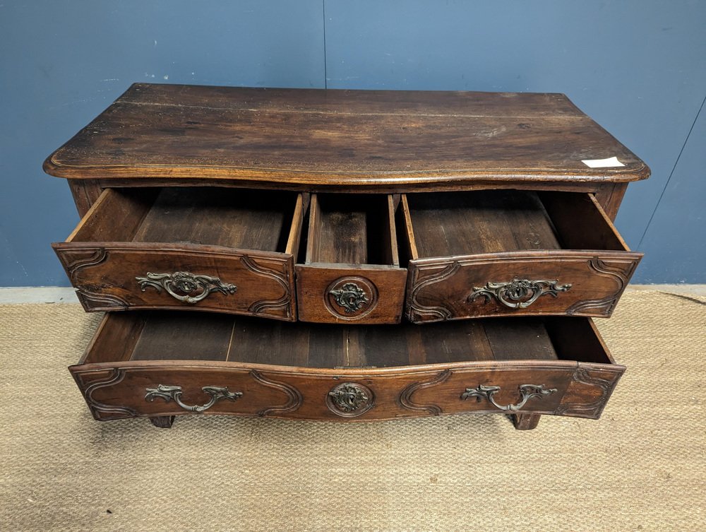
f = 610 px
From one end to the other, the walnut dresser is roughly 3.9 ft.
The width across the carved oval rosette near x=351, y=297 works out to 0.3 ft.
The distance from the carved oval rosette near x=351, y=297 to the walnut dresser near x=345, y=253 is 0.6 ft.
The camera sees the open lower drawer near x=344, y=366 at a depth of 4.5 ft.
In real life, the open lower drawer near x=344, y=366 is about 3.7 ft long.
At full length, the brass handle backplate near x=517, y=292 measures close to 0.7 ft.
